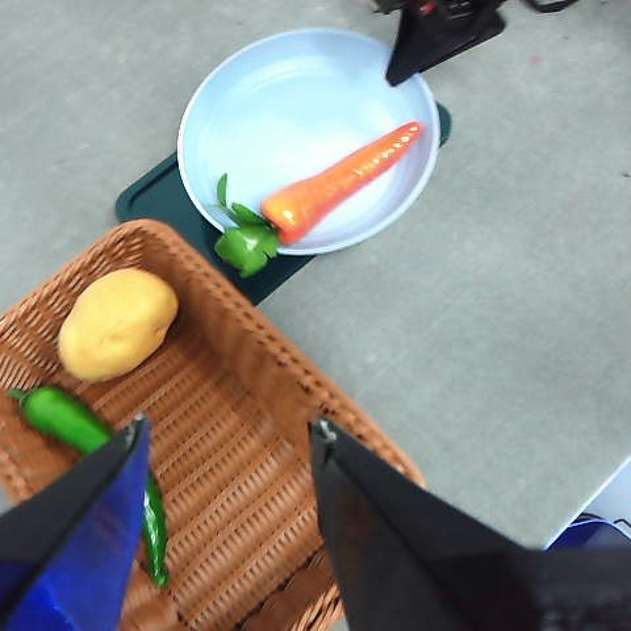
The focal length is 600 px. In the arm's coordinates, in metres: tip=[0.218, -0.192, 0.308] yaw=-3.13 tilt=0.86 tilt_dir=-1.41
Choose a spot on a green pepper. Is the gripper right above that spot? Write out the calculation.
Green pepper: at (82, 434)
Where the gripper would land: (316, 574)
Error right in the image ≈ -0.149 m
Error up in the image ≈ 0.089 m
Image right, in the arm's axes = (cos(yaw), sin(yaw)) = (cos(-3.13), sin(-3.13)) = (-1.000, -0.012)
Image up, in the arm's axes = (-sin(yaw), cos(yaw)) = (0.012, -1.000)
Move = error right × image right + error up × image up = -0.149 × (-1.000, -0.012) + 0.089 × (0.012, -1.000) = (0.150, -0.087) m
Goal = tip + move = (0.218, -0.192) + (0.150, -0.087) = (0.368, -0.279) m
Distance to move = √(0.150² + (-0.087)²) = 0.173 m
Lined up (within 0.02 m)? 0.173 ≥ 0.02, so no
